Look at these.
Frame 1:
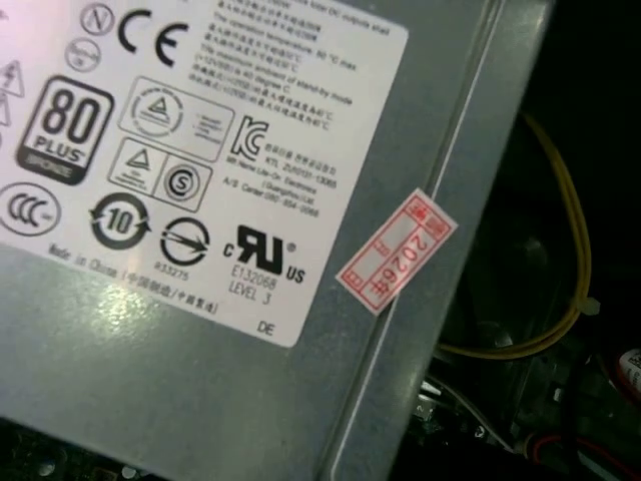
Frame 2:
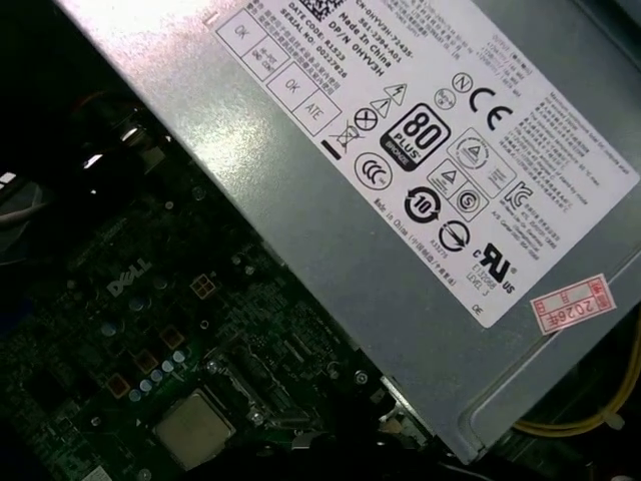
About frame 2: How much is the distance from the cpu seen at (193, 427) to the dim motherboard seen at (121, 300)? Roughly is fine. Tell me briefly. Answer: The distance is about 77mm.
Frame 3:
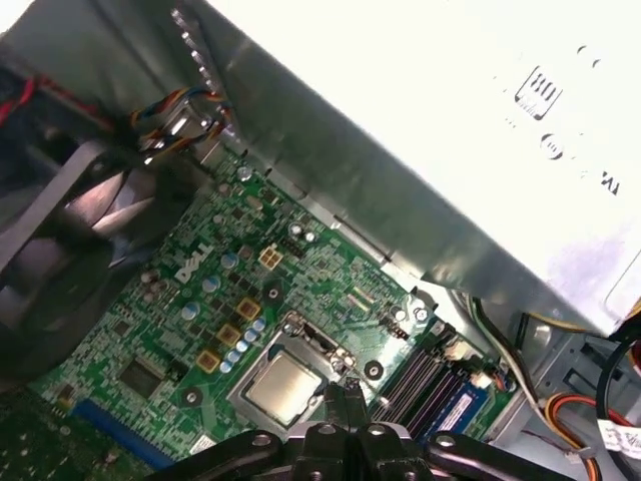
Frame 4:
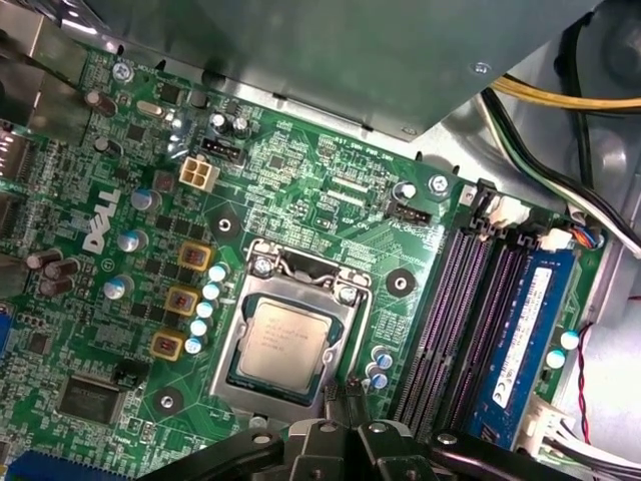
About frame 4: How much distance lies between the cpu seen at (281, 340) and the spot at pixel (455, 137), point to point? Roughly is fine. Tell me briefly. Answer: That's roughly 114mm.
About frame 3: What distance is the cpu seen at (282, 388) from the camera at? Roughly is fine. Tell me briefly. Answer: 226mm.
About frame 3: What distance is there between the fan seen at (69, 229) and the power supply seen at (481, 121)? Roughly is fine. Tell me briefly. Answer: The distance is about 118mm.
